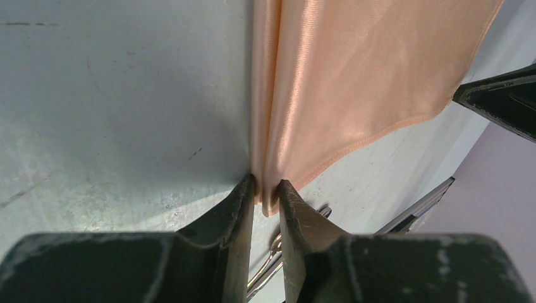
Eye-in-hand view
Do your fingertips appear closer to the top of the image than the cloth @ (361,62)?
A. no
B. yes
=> A
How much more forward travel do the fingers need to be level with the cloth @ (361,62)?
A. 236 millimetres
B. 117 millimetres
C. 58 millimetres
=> C
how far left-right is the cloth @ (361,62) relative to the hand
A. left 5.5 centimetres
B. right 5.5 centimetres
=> B
